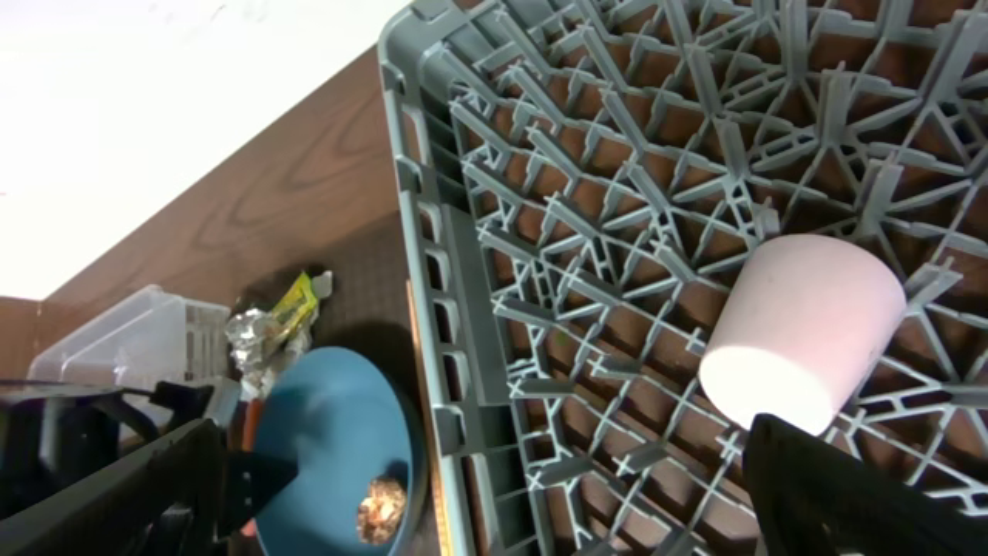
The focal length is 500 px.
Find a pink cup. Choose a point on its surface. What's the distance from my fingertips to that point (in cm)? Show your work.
Where the fingertips would meet: at (488, 459), depth ≈ 9.5 cm
Pink cup: at (814, 308), depth ≈ 22.5 cm
Forward = object depth - fingertip depth = 22.5 - 9.5 = 13.0 cm
Right of the fingertips ≈ 14.7 cm
Down from the fingertips ≈ -2.0 cm
Straight-line distance = √(forward² + right² + down²) = √(13.0² + 14.7² + (-2.0)²) = 19.7 cm
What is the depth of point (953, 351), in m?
0.27
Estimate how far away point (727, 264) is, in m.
0.33
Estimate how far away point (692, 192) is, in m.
0.34
